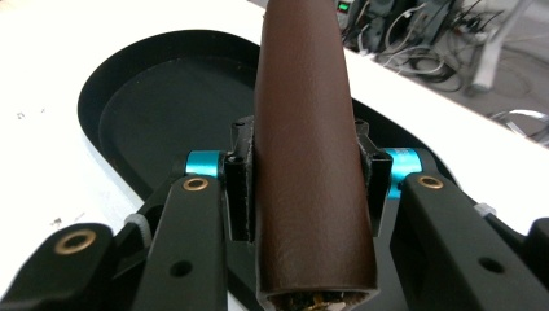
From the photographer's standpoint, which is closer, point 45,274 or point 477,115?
point 45,274

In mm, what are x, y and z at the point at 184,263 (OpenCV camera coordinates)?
(-16, 20, 51)

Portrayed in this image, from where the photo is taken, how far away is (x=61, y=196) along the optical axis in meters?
0.19

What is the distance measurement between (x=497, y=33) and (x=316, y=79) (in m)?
1.67

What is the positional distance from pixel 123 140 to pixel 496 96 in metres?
1.48

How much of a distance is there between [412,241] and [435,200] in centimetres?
1.2

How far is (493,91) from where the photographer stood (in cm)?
122.5

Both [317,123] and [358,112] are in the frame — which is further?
[358,112]

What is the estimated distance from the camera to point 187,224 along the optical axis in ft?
0.20

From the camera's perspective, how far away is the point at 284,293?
69 mm

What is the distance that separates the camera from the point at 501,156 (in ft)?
0.73

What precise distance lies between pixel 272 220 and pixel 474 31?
1878 mm

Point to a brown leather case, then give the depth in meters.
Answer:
(308, 161), 0.080 meters

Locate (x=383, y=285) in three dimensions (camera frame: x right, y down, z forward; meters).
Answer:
(0.064, 0.076, 0.162)

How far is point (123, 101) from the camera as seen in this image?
0.788 ft

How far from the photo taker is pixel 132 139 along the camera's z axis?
218mm

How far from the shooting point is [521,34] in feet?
4.95

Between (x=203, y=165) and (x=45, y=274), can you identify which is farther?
(x=203, y=165)
